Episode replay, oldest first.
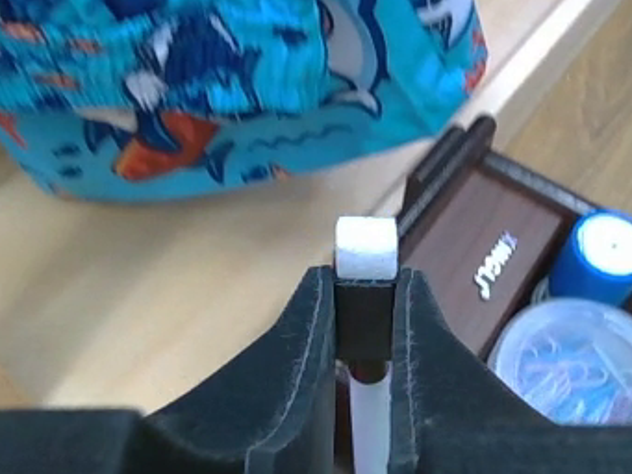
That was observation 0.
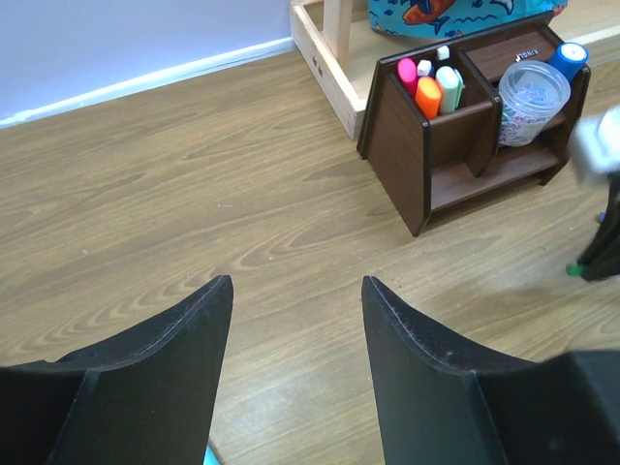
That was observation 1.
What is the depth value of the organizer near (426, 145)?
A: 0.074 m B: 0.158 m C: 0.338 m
C: 0.338 m
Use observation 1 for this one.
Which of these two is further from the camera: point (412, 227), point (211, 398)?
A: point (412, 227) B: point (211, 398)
A: point (412, 227)
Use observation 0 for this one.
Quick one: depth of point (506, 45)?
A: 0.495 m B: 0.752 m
A: 0.495 m
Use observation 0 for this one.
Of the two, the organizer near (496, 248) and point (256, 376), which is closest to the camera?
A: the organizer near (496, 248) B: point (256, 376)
B: point (256, 376)
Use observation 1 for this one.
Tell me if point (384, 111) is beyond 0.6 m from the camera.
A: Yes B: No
B: No
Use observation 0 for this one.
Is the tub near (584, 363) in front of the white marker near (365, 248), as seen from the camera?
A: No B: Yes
A: No
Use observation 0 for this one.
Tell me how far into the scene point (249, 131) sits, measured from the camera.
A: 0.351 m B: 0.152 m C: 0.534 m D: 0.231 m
A: 0.351 m
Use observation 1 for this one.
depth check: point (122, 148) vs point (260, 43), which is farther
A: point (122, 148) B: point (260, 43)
B: point (260, 43)
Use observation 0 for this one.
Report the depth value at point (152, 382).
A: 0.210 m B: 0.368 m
B: 0.368 m
